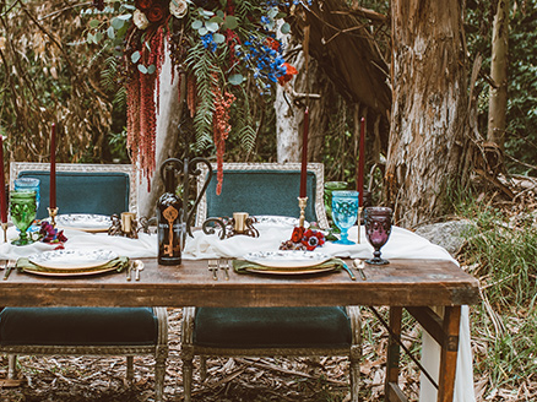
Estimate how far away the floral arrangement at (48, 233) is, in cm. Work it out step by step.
Opposite edges: (28, 230), (63, 230)
Physical size ≈ 11.0 cm
Size in the image = 63 − 28 = 35 px
Focal length ≈ 760 px
Distance from the camera = focal length × physical size / size in the image = 760 × 11.0 / 35 = 238.9 cm
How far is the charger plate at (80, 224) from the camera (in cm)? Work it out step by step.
Opposite edges: (54, 220), (111, 224)
Physical size ≈ 20.1 cm
Size in the image = √((111 − 54)² + (224 − 220)²) = 57 px
Distance from the camera = focal length × physical size / size in the image = 760 × 20.1 / 57 = 268.0 cm
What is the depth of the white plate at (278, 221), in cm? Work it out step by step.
Opposite edges: (254, 219), (298, 223)
Physical size ≈ 15.6 cm
Size in the image = √((298 − 254)² + (223 − 219)²) = 44 px
Distance from the camera = focal length × physical size / size in the image = 760 × 15.6 / 44 = 269.5 cm
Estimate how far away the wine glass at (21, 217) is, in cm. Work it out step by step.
Opposite edges: (23, 189), (23, 245)
Physical size ≈ 16.9 cm
Size in the image = 245 − 189 = 56 px
Distance from the camera = focal length × physical size / size in the image = 760 × 16.9 / 56 = 229.4 cm
